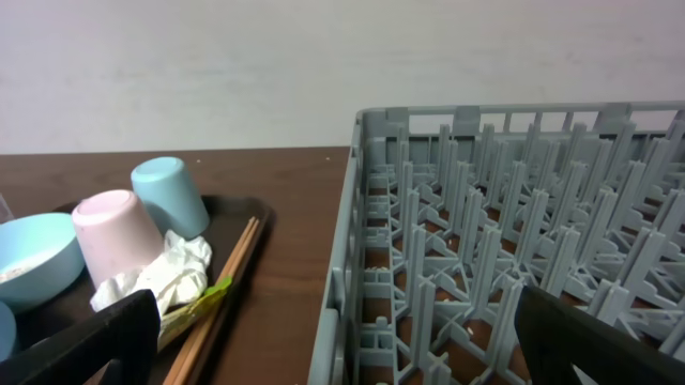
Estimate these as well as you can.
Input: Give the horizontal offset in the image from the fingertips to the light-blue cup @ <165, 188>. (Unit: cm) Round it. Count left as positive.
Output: +19
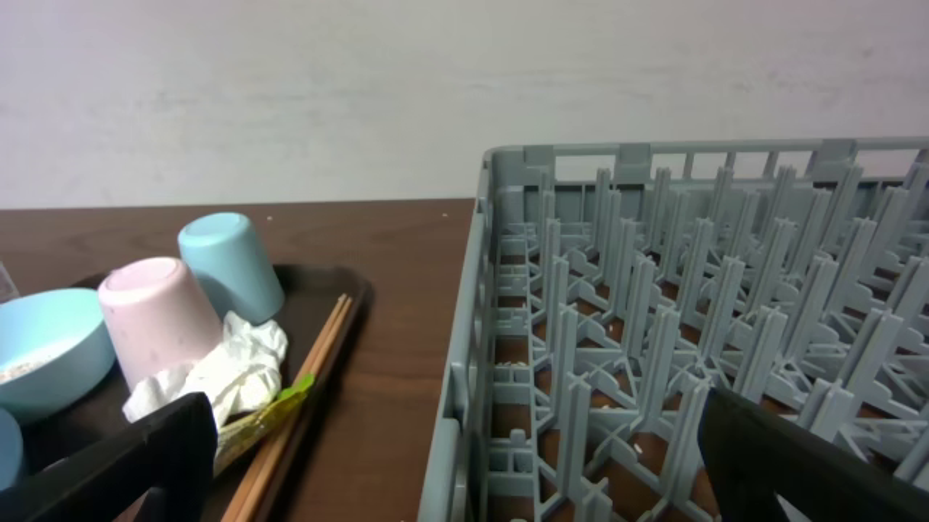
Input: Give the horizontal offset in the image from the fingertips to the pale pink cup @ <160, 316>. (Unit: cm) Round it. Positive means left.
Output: +20
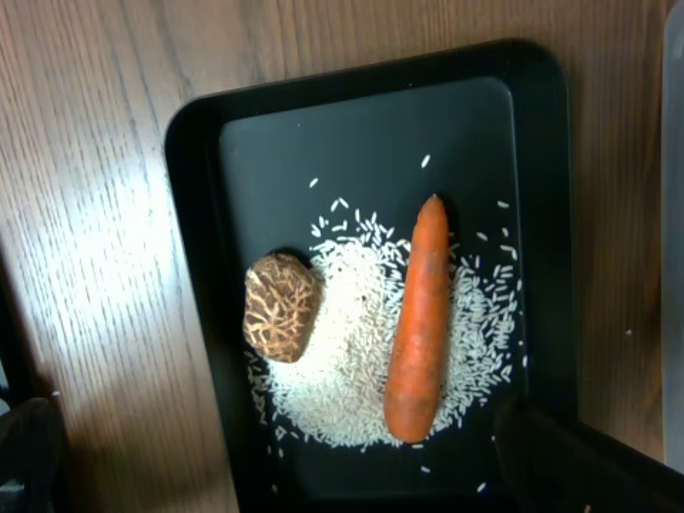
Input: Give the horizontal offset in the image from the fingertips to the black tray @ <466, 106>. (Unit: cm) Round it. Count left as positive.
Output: -10
